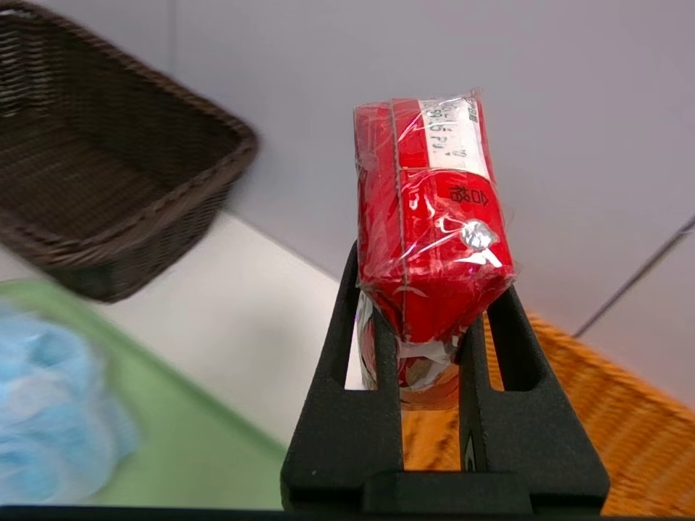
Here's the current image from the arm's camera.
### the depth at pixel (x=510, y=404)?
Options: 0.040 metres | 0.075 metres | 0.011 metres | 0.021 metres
0.075 metres

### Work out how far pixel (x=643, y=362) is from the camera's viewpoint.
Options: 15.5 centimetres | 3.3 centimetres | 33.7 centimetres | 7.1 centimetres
33.7 centimetres

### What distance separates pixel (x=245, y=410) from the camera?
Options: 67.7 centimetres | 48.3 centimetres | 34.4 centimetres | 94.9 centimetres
34.4 centimetres

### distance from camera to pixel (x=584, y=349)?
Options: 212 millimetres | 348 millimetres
348 millimetres

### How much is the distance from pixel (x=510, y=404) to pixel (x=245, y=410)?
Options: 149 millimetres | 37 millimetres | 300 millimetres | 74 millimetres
300 millimetres

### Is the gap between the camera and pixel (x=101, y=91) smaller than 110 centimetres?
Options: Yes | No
Yes

